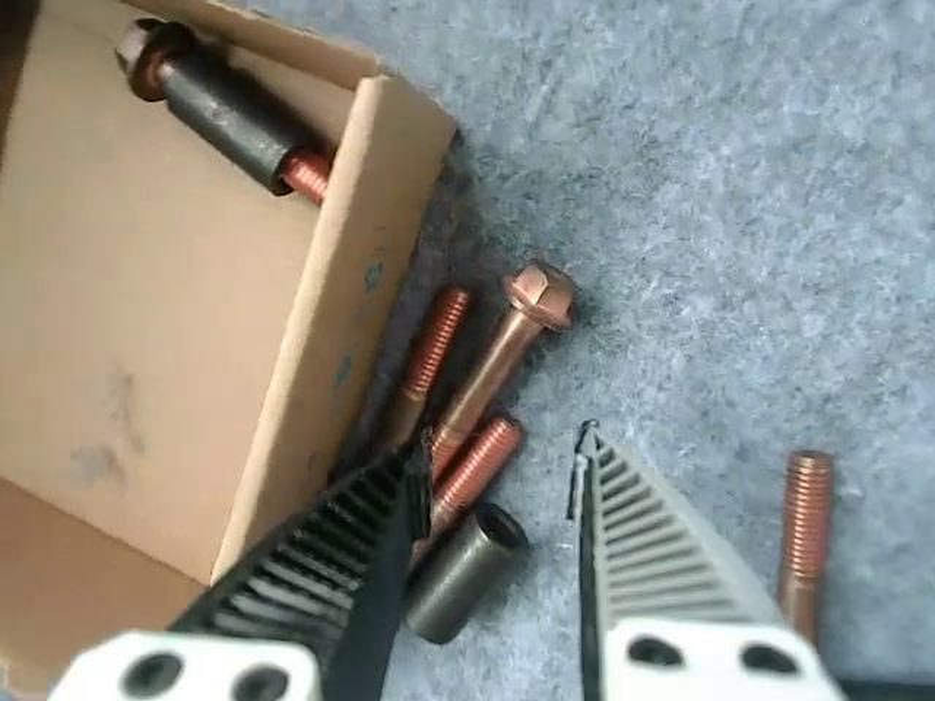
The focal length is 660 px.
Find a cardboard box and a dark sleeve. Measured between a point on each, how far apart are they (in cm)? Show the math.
Cardboard box: at (316, 365), depth: about 13.2 cm
Dark sleeve: at (463, 570), depth: about 16.4 cm
Offset in the image plane: about 5.9 cm
Depth offset = 16.4 - 13.2 = 3.2 cm
Distance = sqrt(offset in the image plane^2 + depth offset^2) = sqrt(5.9^2 + 3.2^2) = 6.7 cm
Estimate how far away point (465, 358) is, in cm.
16.9
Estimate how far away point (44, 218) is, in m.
0.189
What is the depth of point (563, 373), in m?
0.163
